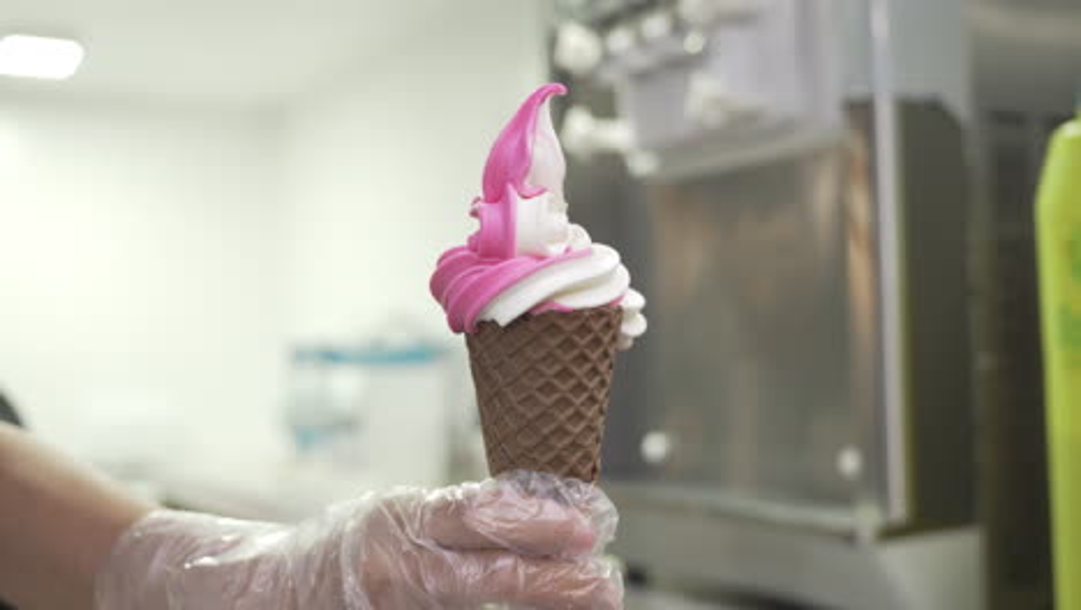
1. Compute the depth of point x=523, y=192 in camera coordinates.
56.7 centimeters
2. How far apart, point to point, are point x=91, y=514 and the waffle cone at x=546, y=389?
25.7 centimeters
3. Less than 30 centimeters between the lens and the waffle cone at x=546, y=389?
nope
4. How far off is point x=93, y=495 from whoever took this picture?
71.3 centimeters
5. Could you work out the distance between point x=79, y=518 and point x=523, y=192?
28.6 centimeters
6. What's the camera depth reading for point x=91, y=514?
70.7 centimeters
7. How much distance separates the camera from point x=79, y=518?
70.6 centimeters
